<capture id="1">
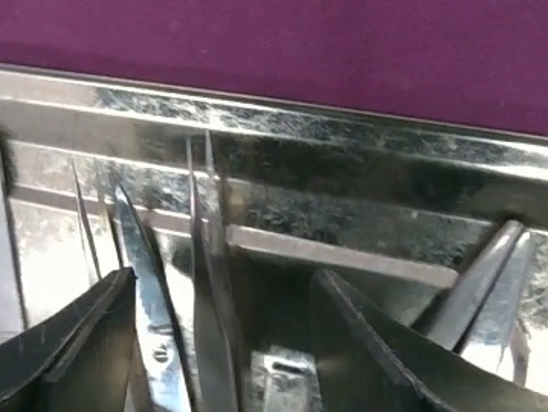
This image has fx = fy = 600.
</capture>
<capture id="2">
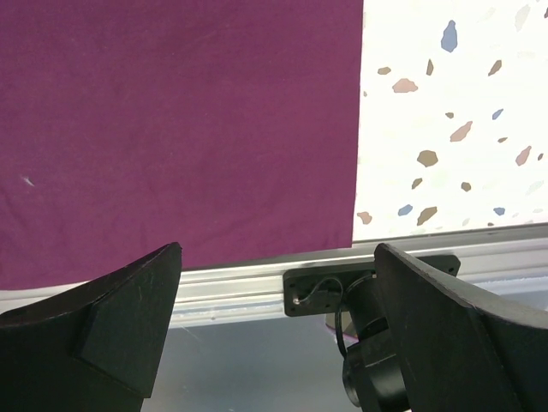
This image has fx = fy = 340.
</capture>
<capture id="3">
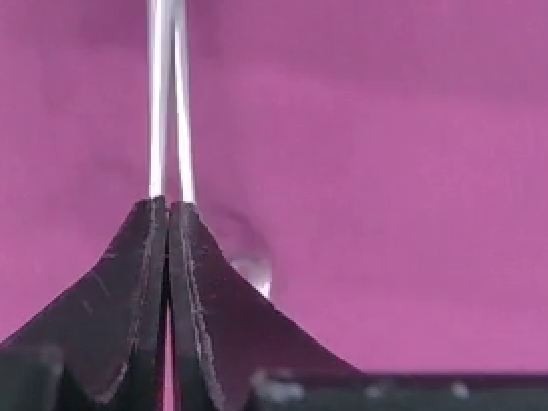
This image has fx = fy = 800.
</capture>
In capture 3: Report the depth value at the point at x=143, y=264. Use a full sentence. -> The camera is separated from the point at x=143, y=264 by 0.107 m.
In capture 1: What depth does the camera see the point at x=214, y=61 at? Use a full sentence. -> The point at x=214, y=61 sits 0.148 m from the camera.
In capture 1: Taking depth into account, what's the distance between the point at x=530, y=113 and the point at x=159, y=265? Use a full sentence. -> Going straight from the point at x=530, y=113 to the point at x=159, y=265 covers 0.098 m.
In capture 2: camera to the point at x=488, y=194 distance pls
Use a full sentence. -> By my estimate, the point at x=488, y=194 is 0.335 m from the camera.
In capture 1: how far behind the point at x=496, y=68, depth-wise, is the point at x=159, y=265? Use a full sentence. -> Along the viewing axis, the point at x=159, y=265 lies beyond the point at x=496, y=68 by 0.028 m.
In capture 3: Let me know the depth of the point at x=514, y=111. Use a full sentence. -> The z-distance from the camera to the point at x=514, y=111 is 0.191 m.
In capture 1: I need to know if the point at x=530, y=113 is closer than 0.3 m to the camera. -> yes
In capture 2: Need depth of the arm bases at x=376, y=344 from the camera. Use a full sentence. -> The arm bases at x=376, y=344 have a depth from the camera of 0.289 m.
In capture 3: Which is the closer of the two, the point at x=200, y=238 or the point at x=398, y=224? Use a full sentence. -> Between the point at x=398, y=224 and the point at x=200, y=238, the nearer to the camera turns out to be the point at x=200, y=238.
